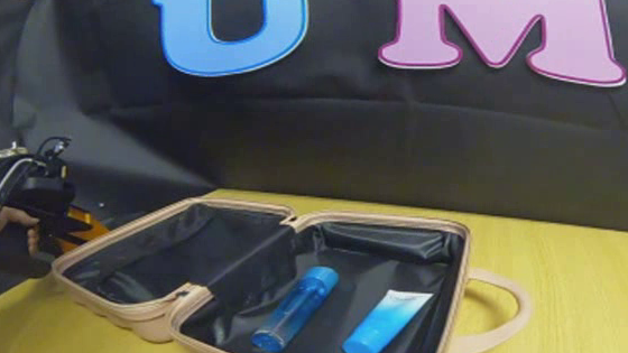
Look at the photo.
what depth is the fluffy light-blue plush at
no fluffy light-blue plush in view

Locate a blue translucent cylindrical bottle with one point.
(294, 309)

What is the depth value of the spot at pixel (172, 188)?
765 mm

Looking at this photo, is the light-blue squeeze tube or the spot at pixel (347, 20) farther from where the picture was taken?
the spot at pixel (347, 20)

